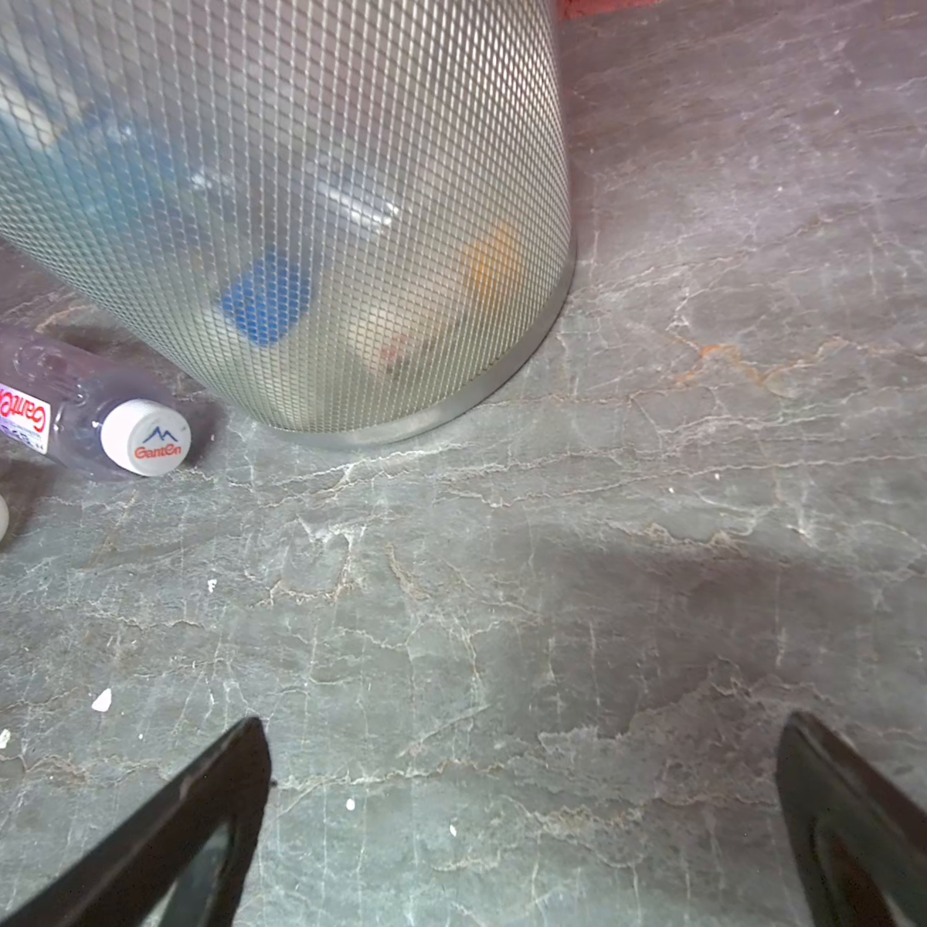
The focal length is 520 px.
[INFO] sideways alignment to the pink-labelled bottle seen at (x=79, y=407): Left 0.200 m.
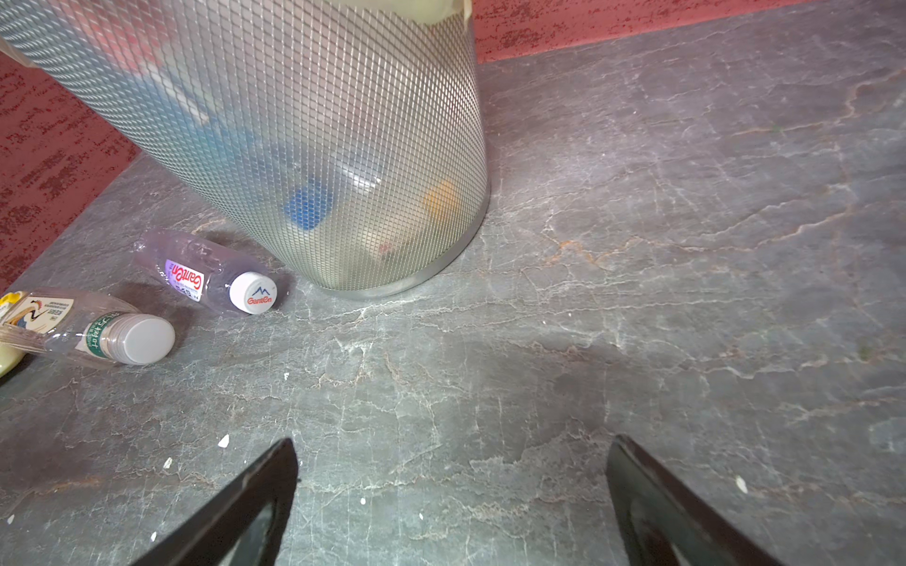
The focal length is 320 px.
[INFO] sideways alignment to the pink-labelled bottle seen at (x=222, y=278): Left 0.188 m.
